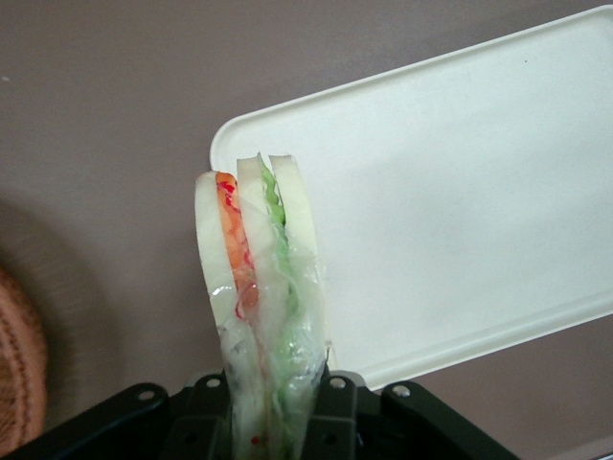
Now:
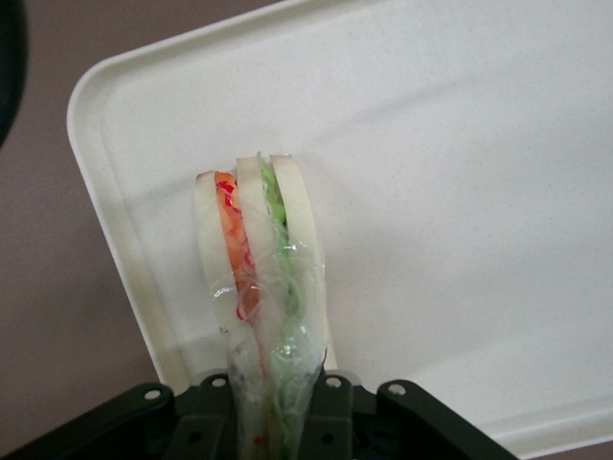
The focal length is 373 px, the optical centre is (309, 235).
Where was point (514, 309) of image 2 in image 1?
[477, 262]
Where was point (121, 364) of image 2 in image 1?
hidden
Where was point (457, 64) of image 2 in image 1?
[438, 118]
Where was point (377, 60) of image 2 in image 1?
[393, 116]
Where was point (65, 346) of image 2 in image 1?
[195, 298]
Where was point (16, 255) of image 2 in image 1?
[166, 239]
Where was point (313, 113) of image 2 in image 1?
[356, 147]
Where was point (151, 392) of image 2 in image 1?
on the gripper
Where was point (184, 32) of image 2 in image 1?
[278, 99]
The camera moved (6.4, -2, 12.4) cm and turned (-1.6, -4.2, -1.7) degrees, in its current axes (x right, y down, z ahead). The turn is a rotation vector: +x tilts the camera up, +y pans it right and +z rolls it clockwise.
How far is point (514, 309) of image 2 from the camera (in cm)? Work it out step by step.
In image 1: (477, 262)
Lens distortion: small
Without the rotation = (477, 262) rotated by (1.6, 4.2, 1.7) degrees = (510, 258)
Disparity in y = 258 - 309 = -51 px
Pixels from centre = 258 - 235 = 23 px
Depth = (focal length * move down - pixels from centre * move ahead) / disparity = (373 * (-2) - 23 * 12.4) / (-51) = (-746 - 285.2) / (-51) = -1031.2 / (-51) = 20.2 cm
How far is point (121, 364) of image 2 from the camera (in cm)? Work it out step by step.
In image 1: hidden, so can't triangulate
Depth by eye: about 21.7 cm
